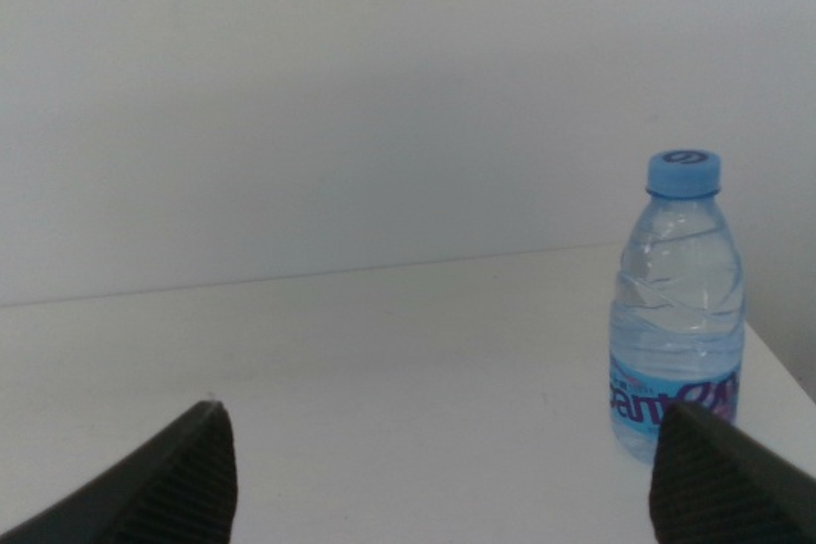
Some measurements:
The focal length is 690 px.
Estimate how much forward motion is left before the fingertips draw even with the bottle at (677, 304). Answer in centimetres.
21.2
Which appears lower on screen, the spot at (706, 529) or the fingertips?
the spot at (706, 529)
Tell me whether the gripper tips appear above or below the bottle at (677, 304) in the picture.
below
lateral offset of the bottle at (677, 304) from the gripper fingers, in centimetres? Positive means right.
+12.5
